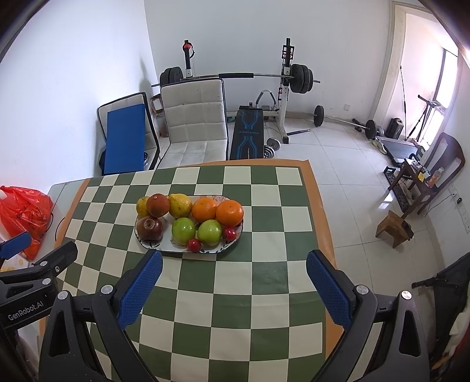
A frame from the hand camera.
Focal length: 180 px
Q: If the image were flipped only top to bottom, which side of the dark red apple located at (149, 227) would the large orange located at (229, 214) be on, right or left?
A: Right
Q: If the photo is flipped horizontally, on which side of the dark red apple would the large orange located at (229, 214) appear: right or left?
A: Left
